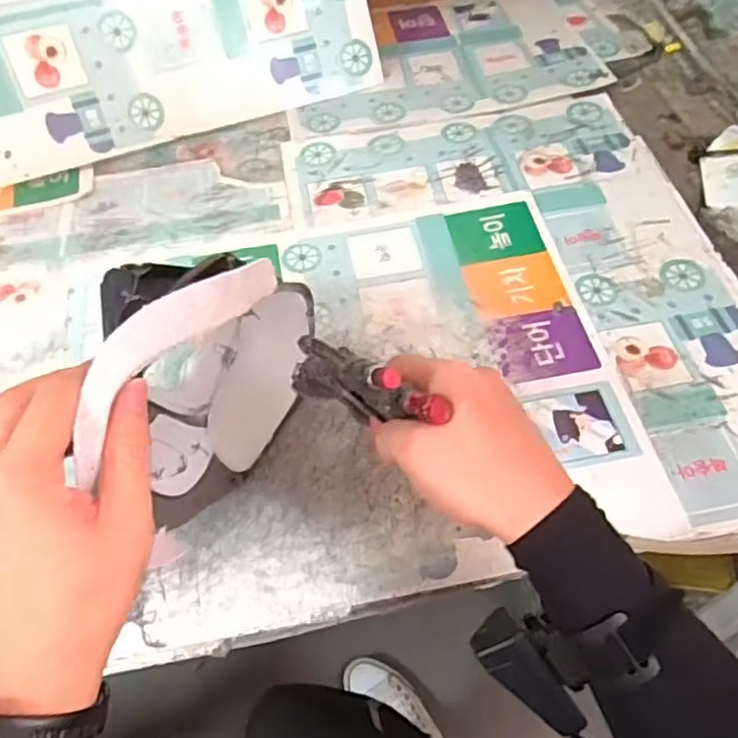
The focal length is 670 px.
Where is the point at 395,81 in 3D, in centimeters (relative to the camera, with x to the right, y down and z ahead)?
(3.4, -36.1, 85.7)

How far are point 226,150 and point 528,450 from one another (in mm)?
590

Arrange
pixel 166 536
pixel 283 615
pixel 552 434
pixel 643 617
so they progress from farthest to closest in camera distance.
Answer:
1. pixel 552 434
2. pixel 283 615
3. pixel 166 536
4. pixel 643 617

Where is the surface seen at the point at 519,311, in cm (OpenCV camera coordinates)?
(13.8, -5.2, 61.7)

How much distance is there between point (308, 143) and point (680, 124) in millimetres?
428

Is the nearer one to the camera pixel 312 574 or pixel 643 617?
pixel 643 617

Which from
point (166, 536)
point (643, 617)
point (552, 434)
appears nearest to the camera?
point (643, 617)

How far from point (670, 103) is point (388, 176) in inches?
13.78

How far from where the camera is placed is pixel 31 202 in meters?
0.76

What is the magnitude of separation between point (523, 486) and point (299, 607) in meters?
0.22

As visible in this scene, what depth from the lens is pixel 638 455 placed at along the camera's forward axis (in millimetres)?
523

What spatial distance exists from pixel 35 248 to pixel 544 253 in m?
0.52

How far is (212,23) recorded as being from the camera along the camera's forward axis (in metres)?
0.78

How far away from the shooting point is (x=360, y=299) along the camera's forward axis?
2.088 ft

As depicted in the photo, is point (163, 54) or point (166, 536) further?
point (163, 54)

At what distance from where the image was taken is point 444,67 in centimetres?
86.5

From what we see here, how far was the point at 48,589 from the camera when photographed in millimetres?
256

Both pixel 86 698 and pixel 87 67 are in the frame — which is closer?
pixel 86 698

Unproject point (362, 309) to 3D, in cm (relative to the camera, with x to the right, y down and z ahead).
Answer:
(-0.6, -5.5, 62.5)

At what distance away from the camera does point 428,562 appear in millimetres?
483

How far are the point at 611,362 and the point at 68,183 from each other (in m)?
0.62

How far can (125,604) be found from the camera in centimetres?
27.8

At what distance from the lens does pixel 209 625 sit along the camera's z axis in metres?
0.47
